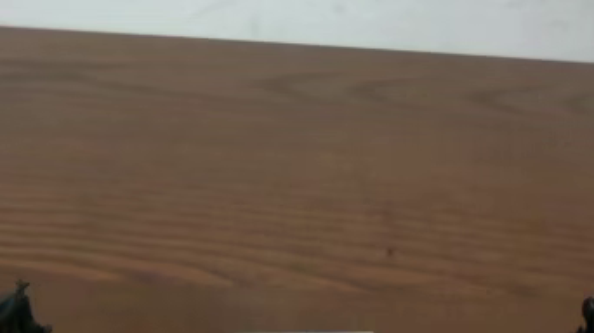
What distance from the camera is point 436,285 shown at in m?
0.333

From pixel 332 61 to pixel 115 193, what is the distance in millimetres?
279

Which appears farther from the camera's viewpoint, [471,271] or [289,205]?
[289,205]

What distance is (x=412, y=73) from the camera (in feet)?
1.860

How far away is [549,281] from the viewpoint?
0.337 metres

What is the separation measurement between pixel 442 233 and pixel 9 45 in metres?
0.465

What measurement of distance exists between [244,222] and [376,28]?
0.319 m

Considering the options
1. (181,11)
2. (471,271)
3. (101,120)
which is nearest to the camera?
(471,271)

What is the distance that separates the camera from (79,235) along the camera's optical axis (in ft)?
1.171

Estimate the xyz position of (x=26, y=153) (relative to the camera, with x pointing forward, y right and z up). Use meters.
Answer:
(0.423, -0.198, 0.010)

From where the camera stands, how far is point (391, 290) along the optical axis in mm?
329

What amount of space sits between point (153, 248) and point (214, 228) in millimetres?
39

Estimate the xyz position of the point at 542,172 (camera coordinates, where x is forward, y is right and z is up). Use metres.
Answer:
(0.433, 0.192, -0.005)

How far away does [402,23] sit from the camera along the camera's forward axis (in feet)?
1.955

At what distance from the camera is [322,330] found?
304 mm

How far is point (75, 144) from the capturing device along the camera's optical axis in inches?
17.20

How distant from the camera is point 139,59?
562 mm

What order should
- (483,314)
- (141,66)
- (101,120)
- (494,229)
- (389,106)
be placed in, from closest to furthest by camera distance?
(483,314)
(494,229)
(101,120)
(389,106)
(141,66)

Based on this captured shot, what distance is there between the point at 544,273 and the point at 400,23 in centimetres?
33.7

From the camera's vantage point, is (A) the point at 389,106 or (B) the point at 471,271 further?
(A) the point at 389,106

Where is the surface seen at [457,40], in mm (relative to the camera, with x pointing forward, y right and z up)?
(604, 176, 138)

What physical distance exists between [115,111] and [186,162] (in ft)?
0.323

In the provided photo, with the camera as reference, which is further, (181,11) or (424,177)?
(181,11)
